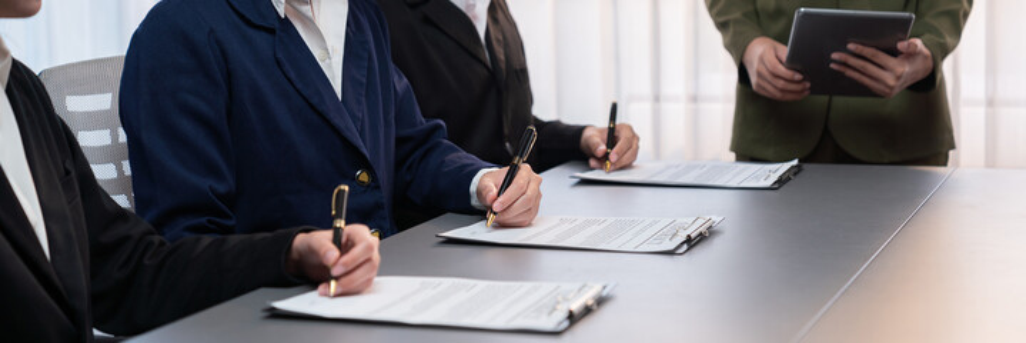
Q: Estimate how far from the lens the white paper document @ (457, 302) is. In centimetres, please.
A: 180.8 centimetres
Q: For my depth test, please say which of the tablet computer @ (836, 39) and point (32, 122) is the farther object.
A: The tablet computer @ (836, 39)
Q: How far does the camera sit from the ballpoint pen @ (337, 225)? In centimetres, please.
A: 190.1 centimetres
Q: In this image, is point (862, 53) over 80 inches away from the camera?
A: Yes
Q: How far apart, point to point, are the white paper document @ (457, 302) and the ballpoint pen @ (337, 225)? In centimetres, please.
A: 18.1 centimetres
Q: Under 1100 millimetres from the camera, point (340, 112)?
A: No
